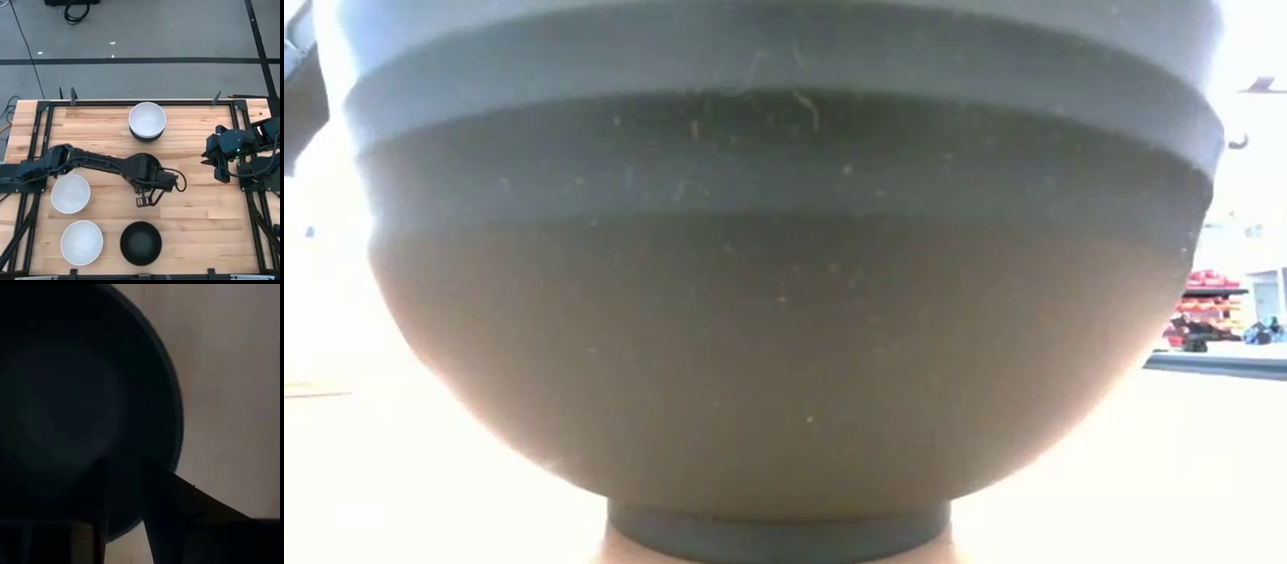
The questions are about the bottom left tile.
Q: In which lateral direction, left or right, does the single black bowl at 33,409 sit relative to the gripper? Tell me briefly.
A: Left, I think.
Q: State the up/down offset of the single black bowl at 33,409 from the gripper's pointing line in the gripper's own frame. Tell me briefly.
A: Go 0.3cm up.
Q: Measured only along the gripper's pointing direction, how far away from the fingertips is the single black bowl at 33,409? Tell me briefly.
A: 8.4cm forward.
